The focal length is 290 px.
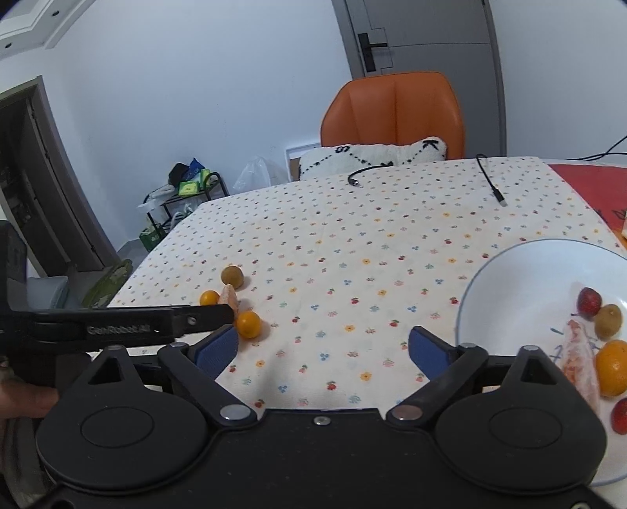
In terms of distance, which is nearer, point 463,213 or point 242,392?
point 242,392

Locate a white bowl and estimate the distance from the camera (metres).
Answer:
(490, 282), 0.195 metres

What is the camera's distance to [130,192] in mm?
2080

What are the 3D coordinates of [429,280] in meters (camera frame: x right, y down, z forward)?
(0.100, 0.021, 0.261)

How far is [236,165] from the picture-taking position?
1839 mm

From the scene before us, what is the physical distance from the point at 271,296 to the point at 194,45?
1897 mm

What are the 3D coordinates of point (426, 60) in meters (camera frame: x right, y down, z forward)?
(0.576, -1.096, 1.266)

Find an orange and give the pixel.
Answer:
(613, 368)

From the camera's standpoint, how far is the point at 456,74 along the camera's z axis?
1.281m

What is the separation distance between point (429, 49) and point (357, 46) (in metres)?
0.399

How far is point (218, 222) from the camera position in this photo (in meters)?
0.496

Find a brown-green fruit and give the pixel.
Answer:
(608,321)

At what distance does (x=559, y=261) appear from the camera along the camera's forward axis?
0.193 meters

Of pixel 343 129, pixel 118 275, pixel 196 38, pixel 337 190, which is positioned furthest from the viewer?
pixel 118 275

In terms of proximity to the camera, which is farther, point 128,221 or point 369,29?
point 128,221

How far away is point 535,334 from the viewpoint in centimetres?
17.4

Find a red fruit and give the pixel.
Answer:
(589, 302)

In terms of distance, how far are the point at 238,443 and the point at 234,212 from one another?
503mm

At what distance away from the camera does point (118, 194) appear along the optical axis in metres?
2.110

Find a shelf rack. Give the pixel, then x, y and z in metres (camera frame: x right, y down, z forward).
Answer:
(184, 195), at (-0.909, -0.414, 1.750)

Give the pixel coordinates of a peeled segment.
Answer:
(578, 360)

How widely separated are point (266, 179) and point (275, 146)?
0.931ft

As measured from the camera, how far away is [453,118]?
2.193 ft
